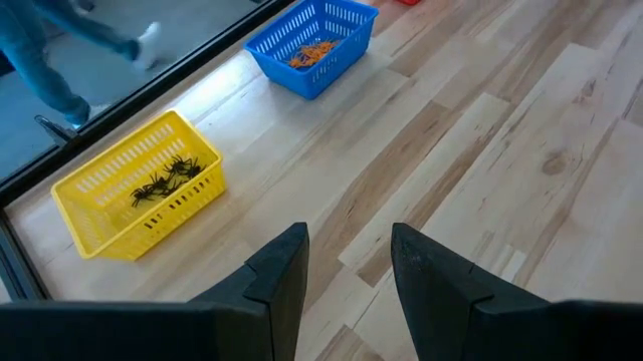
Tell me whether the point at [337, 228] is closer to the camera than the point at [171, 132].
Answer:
yes
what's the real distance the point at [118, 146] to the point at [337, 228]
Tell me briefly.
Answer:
About 256 mm apart.
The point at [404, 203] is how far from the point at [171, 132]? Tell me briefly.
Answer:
280 mm
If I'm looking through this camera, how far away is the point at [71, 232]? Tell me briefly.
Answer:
The point at [71, 232] sits about 301 mm away.
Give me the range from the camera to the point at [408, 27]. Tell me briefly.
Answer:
Maybe 491 mm.
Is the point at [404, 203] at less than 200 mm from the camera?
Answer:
no
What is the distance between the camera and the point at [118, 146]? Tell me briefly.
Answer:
Roughly 355 mm from the viewpoint.
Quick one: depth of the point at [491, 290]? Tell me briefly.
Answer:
63 mm.
